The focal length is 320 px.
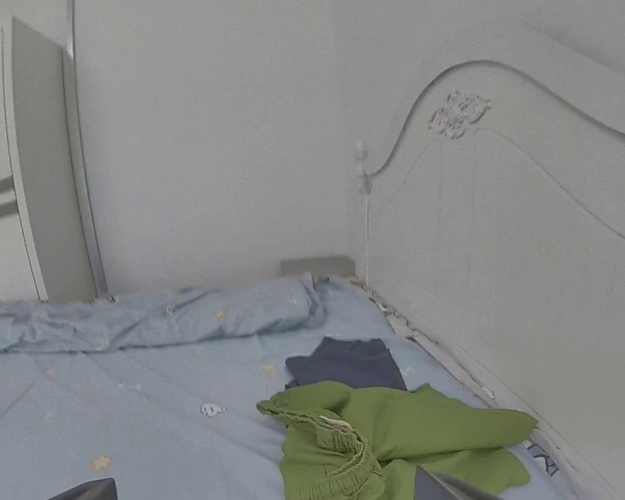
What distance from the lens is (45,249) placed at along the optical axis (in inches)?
50.16

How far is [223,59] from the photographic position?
5.570 feet

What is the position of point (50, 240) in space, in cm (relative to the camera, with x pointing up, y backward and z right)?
(11.4, -132.3, -131.6)

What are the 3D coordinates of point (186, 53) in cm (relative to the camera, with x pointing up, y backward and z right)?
(115.3, -165.6, -66.1)

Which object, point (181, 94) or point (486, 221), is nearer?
point (486, 221)

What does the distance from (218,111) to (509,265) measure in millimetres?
1679

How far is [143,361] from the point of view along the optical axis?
71.5 centimetres

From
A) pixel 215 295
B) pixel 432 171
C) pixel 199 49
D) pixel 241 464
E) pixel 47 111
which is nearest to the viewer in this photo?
pixel 241 464

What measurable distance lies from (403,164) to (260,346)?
0.667m

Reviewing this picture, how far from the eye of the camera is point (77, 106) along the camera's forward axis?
1565 millimetres

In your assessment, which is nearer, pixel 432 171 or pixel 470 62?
pixel 470 62

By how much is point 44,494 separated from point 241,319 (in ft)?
2.153

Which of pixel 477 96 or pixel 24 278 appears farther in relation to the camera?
pixel 24 278

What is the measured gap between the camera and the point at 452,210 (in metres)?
0.730

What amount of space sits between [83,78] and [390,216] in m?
1.890

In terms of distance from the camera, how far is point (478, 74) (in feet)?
1.941

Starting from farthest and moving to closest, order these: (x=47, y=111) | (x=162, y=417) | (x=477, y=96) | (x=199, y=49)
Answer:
(x=199, y=49) > (x=47, y=111) > (x=477, y=96) > (x=162, y=417)

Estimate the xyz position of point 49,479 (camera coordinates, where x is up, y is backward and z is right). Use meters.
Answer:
(-0.342, -0.308, -0.408)

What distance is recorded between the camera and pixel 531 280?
0.498 meters

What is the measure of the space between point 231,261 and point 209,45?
1.265 m

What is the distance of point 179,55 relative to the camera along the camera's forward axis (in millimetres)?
1651

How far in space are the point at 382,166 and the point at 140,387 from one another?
0.998 metres

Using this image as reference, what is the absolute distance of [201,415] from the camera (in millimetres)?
510
